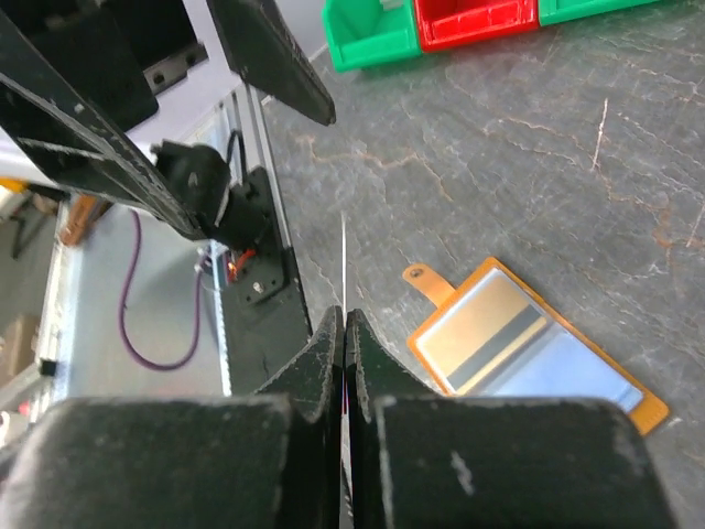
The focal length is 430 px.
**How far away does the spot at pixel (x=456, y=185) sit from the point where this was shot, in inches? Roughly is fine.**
16 in

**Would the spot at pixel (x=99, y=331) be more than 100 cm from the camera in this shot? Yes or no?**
no

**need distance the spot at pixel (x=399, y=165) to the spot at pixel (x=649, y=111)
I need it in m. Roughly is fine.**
0.22 m

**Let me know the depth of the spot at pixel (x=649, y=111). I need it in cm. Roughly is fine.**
33 cm

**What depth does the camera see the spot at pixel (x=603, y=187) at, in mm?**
331 mm

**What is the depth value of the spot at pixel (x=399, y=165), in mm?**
457 mm

